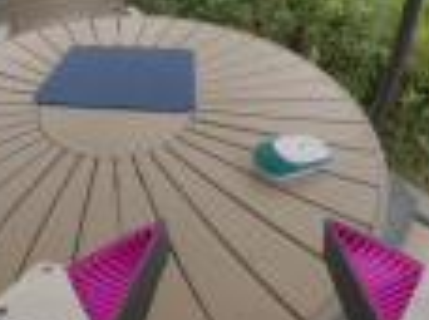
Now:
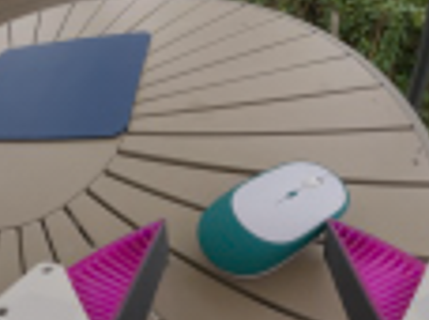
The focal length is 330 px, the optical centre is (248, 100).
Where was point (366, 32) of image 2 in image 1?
[342, 66]
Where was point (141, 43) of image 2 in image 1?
[189, 56]
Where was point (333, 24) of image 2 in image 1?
[312, 57]
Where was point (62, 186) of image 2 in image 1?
[160, 135]
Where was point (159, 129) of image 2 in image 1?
[216, 110]
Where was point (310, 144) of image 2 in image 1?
[304, 125]
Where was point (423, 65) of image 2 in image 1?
[384, 96]
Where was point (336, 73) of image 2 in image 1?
[319, 90]
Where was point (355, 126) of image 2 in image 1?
[330, 119]
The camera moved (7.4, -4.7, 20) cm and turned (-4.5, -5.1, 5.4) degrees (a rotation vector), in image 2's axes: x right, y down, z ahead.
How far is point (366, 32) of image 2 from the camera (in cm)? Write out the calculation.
In image 1: (342, 66)
Lens distortion: too large to triangulate
Depth ~ 146.5 cm
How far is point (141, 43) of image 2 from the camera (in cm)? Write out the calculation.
In image 1: (189, 56)
Lens distortion: too large to triangulate
Depth ~ 41.1 cm
